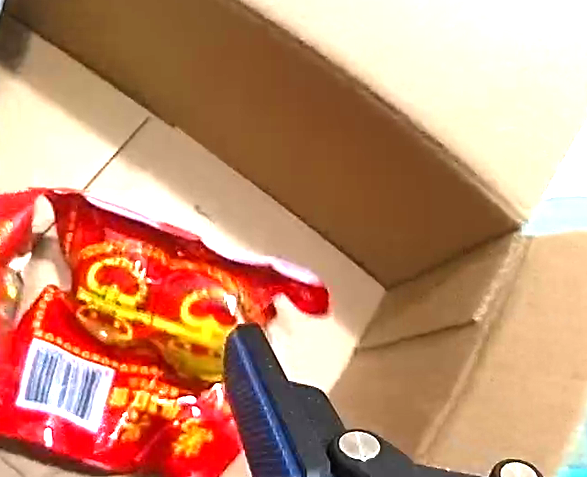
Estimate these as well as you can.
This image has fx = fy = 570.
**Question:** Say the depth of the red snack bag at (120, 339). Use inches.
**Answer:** 6.4 inches

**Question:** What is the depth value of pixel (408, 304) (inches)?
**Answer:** 7.8 inches

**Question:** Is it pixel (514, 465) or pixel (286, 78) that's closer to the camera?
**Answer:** pixel (514, 465)

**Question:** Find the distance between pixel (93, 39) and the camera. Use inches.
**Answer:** 7.5 inches

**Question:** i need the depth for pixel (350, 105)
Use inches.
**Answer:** 6.0 inches

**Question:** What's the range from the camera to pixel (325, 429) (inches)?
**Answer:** 3.6 inches

